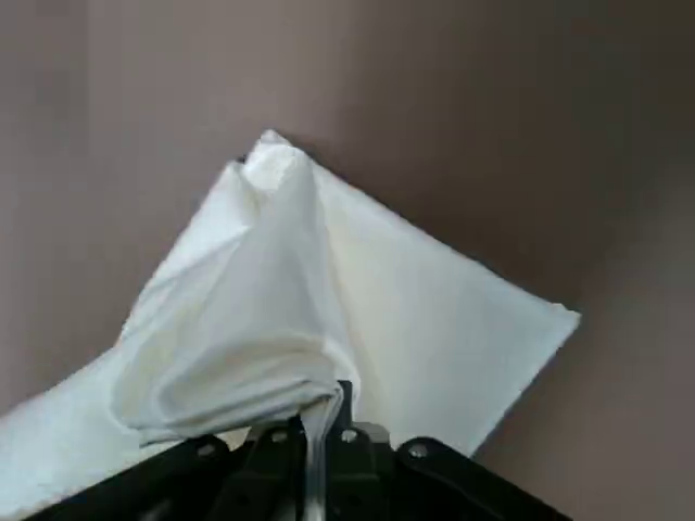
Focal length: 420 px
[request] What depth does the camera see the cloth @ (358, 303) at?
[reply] 18.4 cm
